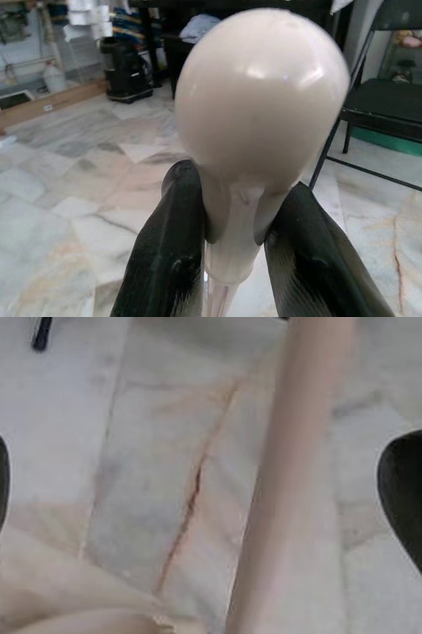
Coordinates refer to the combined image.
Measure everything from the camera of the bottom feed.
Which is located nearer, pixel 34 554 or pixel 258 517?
pixel 258 517

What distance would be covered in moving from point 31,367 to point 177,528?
0.349 meters

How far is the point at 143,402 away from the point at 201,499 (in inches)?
7.20

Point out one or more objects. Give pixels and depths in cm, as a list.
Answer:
- dustpan handle (311, 387): 19.6 cm

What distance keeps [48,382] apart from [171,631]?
463 millimetres

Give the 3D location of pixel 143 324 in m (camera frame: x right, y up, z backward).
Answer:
(-0.112, 0.247, -1.003)

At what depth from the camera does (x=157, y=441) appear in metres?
0.866

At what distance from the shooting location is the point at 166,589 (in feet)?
2.426

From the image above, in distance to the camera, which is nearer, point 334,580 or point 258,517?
point 258,517

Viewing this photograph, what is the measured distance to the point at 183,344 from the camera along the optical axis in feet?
3.232

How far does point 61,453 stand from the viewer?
83.5 cm

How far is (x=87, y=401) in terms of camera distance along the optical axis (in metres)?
0.894

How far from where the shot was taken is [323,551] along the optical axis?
798 millimetres

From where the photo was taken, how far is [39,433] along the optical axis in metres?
0.851

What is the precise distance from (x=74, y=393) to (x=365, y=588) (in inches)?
18.71

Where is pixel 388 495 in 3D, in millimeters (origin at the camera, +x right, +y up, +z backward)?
(29, -3, -108)

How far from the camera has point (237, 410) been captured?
916 mm
